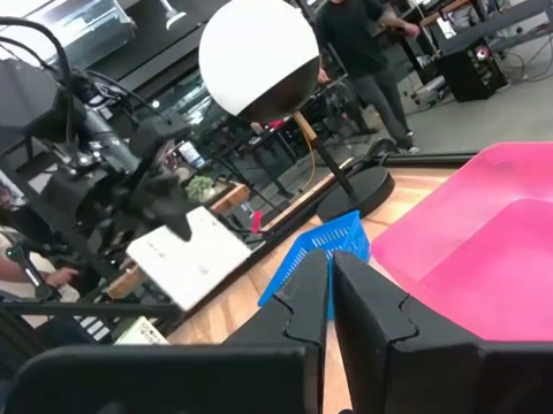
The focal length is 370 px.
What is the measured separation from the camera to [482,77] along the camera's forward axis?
10.470ft

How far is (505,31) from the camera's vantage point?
10.185ft

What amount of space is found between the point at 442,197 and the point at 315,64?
12.57 inches

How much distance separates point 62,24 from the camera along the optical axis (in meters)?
3.847

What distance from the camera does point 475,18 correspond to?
132.62 inches

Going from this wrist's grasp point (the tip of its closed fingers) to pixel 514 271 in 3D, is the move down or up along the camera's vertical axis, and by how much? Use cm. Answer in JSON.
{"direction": "down", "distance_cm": 4.0}

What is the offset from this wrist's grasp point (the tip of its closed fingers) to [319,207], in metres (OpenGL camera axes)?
(0.067, 0.017, -0.615)

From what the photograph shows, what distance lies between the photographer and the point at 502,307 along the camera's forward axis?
0.971 feet

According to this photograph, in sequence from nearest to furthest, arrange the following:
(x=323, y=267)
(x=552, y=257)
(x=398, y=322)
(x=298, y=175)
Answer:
1. (x=398, y=322)
2. (x=323, y=267)
3. (x=552, y=257)
4. (x=298, y=175)

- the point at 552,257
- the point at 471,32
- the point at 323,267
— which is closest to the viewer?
the point at 323,267

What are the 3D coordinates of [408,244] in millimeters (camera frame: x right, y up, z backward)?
(139, -39, -387)

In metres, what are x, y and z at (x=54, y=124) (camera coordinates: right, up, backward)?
(-0.216, 0.081, -0.379)

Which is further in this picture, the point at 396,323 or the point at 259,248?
the point at 259,248

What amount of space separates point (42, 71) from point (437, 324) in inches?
16.84

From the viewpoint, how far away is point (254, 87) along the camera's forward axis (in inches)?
22.56

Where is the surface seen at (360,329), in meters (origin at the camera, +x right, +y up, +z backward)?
(0.017, -0.025, -0.076)

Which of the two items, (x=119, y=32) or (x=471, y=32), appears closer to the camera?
(x=471, y=32)

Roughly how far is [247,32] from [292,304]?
57.4 centimetres

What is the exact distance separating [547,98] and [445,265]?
2.863 metres

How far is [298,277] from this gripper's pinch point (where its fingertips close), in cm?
2.7

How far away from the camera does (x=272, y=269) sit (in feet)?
2.258

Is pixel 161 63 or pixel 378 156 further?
pixel 161 63

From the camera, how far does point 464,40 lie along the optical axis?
10.729 feet

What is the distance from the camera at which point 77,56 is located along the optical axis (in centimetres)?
410.5

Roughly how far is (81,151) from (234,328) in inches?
13.13

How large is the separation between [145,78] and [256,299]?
4.407 meters

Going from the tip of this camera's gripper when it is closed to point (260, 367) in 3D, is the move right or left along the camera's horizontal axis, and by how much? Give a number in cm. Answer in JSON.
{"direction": "left", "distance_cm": 1.9}
